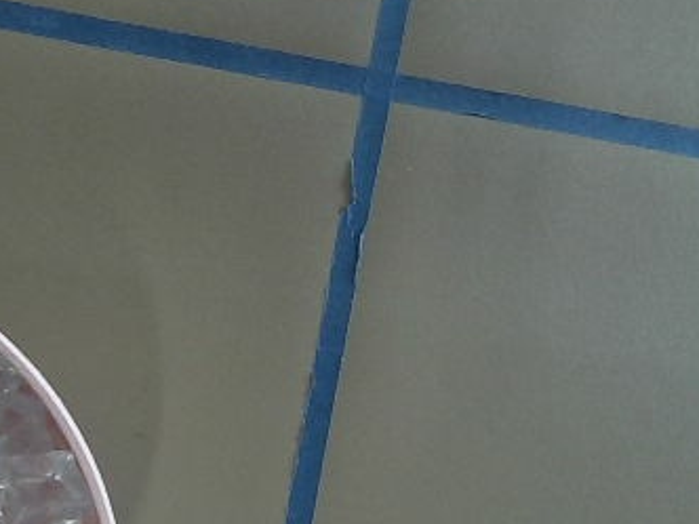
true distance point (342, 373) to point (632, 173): 12.8 cm
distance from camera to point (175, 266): 34.7 cm
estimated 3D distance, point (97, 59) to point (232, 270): 8.8 cm
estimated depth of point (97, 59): 34.4 cm
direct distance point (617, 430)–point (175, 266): 17.4 cm
